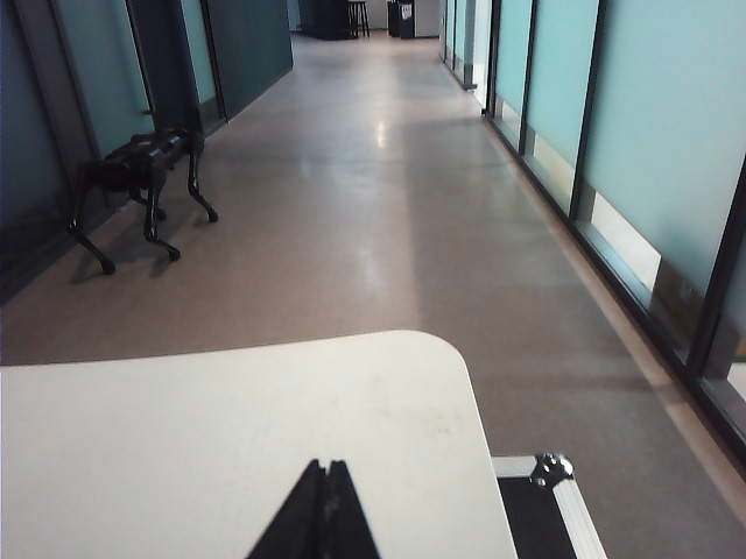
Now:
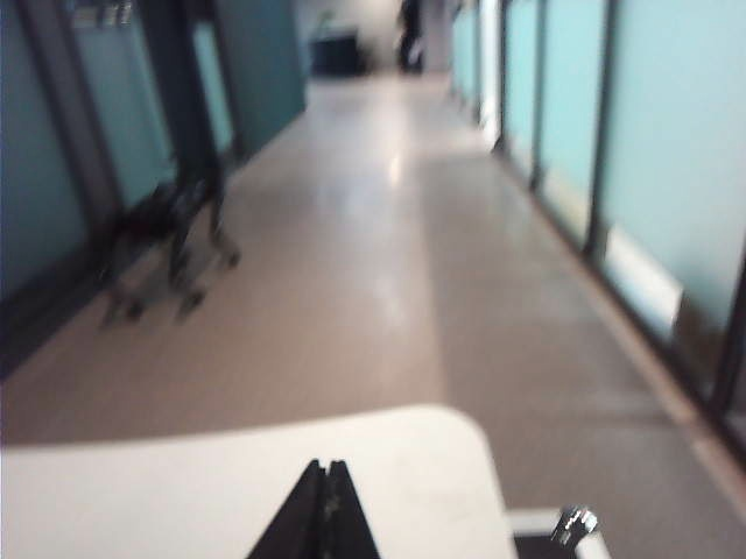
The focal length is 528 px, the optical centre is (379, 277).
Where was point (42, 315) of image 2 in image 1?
[10, 263]
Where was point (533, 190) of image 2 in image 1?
[520, 156]
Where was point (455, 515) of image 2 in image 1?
[433, 431]
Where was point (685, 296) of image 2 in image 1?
[668, 262]
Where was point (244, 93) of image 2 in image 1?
[227, 47]
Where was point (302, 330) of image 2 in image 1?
[281, 287]
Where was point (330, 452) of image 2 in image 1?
[300, 370]
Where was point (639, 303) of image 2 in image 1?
[620, 270]
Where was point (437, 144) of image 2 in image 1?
[425, 110]
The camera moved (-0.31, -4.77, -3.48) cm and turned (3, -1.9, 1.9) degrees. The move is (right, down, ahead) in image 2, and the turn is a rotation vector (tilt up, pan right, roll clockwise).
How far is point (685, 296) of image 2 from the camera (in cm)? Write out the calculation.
In image 1: (668, 262)
Lens distortion: small
With the camera's turn undone = (668, 262) rotated by (-3, 1.9, -1.9) degrees = (691, 280)
Parallax in y = 280 - 296 = -16 px
Pixels from centre = 280 - 277 = 3 px
Depth = (focal length × move down - pixels from centre × move ahead) / parallax = (528 × (-4.77) - 3 × (-3.48)) / (-16) = (-2518.56 - (-10.44)) / (-16) = -2508.12 / (-16) = 156.8 cm
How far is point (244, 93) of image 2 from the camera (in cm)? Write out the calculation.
In image 1: (227, 47)
Lens distortion: small
With the camera's turn undone = (227, 47) rotated by (-3, 1.9, -1.9) degrees = (242, 86)
Parallax in y = 86 - 93 = -7 px, too small to triangulate
Estimated depth ≈ 459.1 cm
